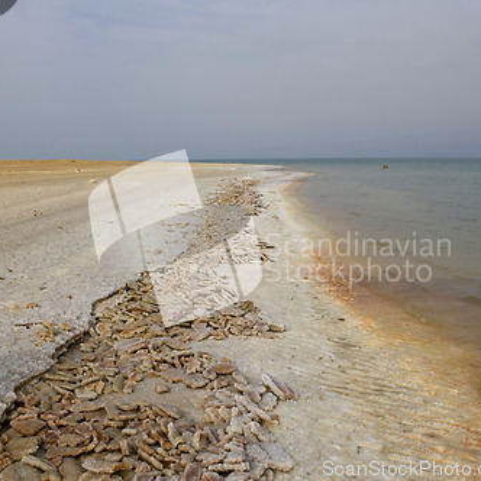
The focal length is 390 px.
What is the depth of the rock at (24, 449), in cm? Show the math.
Edge pixels: (7, 453), (39, 438)
Actual span: about 30.3 cm
Span in the image = sqrt((39 - 7)^2 + (453 - 438)^2) = 35 px
Distance from the camera = focal length * actual span / span in the image = 390 * 30.3 / 35 = 337.6 cm
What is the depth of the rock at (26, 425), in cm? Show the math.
Edge pixels: (11, 427), (46, 423)
Actual span: about 32.1 cm
Span in the image = sqrt((46 - 11)^2 + (427 - 423)^2) = 35 px
Distance from the camera = focal length * actual span / span in the image = 390 * 32.1 / 35 = 357.7 cm
